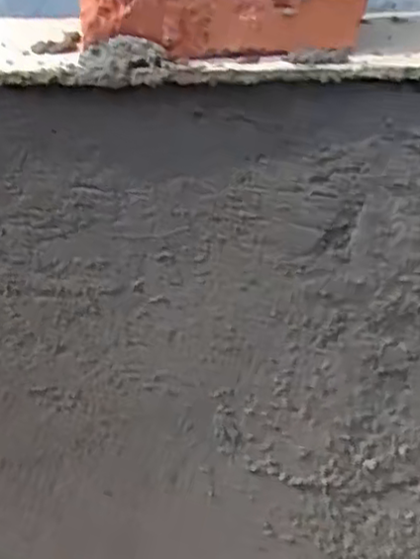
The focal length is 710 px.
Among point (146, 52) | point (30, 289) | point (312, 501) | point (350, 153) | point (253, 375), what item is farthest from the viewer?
point (312, 501)

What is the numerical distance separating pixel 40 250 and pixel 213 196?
0.387 ft

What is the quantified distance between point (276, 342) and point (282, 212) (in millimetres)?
103

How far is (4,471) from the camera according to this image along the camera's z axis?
560mm

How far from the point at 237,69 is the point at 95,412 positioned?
0.897ft

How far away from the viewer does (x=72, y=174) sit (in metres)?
0.428

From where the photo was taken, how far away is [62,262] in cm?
46.5

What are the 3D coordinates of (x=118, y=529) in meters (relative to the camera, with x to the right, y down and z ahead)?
(-0.077, 0.211, 0.605)

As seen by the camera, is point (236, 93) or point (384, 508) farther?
point (384, 508)

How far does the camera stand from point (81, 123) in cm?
40.3

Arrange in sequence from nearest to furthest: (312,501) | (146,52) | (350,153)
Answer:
1. (146,52)
2. (350,153)
3. (312,501)

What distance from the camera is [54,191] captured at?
0.435 meters

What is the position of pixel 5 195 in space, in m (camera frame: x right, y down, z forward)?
(-0.127, -0.052, 0.436)

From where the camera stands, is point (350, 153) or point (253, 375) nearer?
point (350, 153)

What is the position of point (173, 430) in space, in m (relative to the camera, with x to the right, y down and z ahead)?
(-0.028, 0.115, 0.546)

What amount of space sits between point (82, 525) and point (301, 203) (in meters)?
0.339

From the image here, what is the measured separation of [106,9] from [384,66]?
0.157m

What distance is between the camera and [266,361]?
1.688 ft

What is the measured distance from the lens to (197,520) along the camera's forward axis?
603 millimetres

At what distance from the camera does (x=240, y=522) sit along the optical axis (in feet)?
1.988

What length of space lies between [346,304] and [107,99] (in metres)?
0.212

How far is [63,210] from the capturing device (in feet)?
1.454

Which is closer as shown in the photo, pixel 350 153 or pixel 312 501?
pixel 350 153
